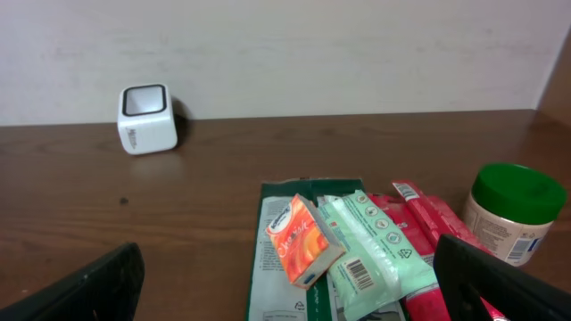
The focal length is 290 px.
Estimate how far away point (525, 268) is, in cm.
27.9
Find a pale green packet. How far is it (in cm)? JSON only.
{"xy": [370, 241], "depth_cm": 26.4}
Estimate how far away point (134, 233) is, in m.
0.337
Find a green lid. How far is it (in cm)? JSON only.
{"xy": [516, 214], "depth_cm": 24.8}
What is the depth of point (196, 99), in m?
0.592
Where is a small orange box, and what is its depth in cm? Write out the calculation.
Position in the image: (299, 240)
Endpoints: (281, 262), (323, 220)
Size in pixels = √((323 − 281)² + (262 − 220)²) = 59 px
True size ≈ 5.4 cm
Distance from the camera = focal length × true size / size in pixels = 290 × 5.4 / 59 = 26.5 cm
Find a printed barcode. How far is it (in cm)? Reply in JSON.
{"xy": [358, 273], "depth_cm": 24.2}
